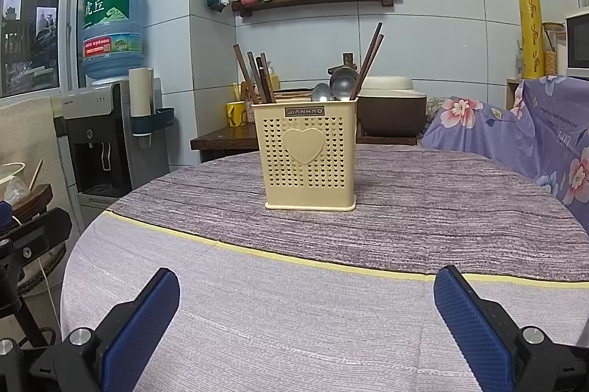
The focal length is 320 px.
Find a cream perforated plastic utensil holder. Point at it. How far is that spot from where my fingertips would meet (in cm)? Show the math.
Where the fingertips would meet: at (309, 265), depth ≈ 12.9 cm
Cream perforated plastic utensil holder: at (307, 140), depth ≈ 42.4 cm
Forward = object depth - fingertip depth = 42.4 - 12.9 = 29.5 cm
Right of the fingertips ≈ -0.1 cm
Down from the fingertips ≈ -8.7 cm
Distance = sqrt(forward^2 + right^2 + down^2) = sqrt(29.5^2 + (-0.1)^2 + (-8.7)^2) = 30.8 cm
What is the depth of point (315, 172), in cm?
43.9
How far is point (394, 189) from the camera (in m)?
0.513
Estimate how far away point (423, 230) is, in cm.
37.5
